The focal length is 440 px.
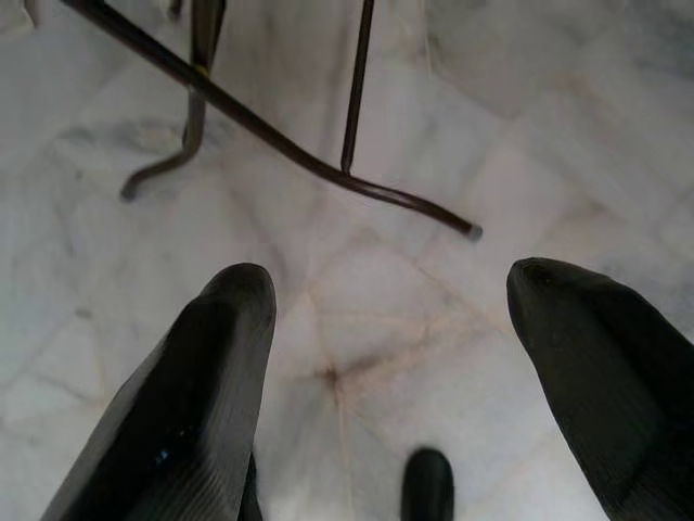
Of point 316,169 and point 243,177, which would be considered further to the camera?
point 243,177

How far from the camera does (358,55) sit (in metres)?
0.697

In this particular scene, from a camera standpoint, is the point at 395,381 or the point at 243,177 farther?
the point at 243,177

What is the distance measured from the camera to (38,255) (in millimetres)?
843

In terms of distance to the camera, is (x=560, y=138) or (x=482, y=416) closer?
(x=482, y=416)

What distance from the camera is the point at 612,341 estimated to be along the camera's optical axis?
65mm

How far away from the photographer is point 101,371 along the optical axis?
2.446 ft

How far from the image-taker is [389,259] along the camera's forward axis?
69.9 centimetres

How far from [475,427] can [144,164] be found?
2.454 ft

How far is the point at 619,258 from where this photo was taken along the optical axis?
0.662 m

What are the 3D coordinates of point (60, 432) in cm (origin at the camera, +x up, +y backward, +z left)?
(-28.4, -72.4, 47.3)

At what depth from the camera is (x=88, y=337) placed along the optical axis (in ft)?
2.541

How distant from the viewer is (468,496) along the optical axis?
1.953 ft

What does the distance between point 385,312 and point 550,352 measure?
0.597 m

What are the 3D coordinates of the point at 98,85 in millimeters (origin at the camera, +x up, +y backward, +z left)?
(363, -902, 514)

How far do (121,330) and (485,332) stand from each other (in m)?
0.609

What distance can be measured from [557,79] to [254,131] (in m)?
0.631
